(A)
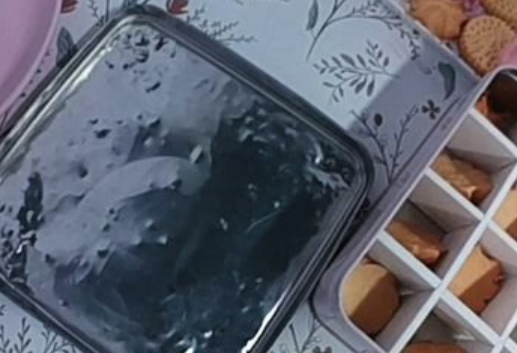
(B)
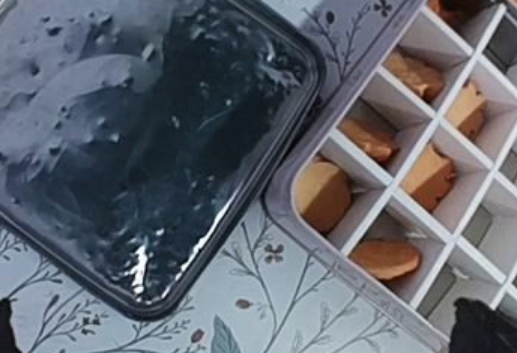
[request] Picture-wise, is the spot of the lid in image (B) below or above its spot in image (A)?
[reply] above
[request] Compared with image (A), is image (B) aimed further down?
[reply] yes
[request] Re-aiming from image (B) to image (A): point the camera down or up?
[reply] up
